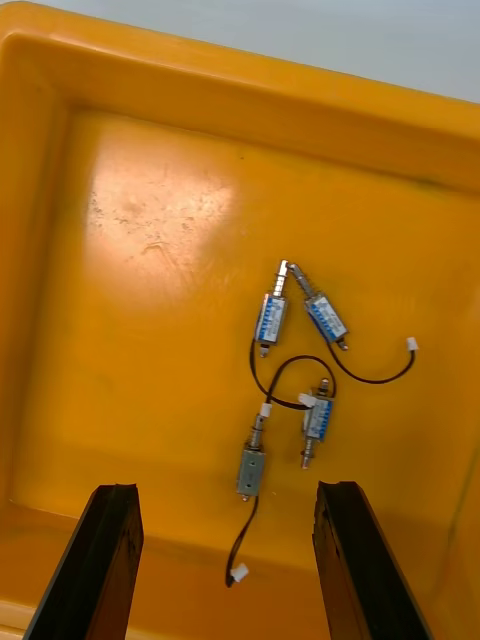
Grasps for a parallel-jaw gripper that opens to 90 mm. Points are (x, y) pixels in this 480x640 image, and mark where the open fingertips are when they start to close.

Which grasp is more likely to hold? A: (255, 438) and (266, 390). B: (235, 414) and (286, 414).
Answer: B

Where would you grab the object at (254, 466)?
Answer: [[220, 445], [286, 455]]

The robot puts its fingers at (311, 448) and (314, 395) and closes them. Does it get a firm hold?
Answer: No

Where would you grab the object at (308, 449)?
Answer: [[285, 419], [340, 425]]

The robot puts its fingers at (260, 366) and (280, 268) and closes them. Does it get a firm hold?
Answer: Yes

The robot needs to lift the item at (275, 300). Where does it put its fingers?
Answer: [[241, 311], [297, 325]]

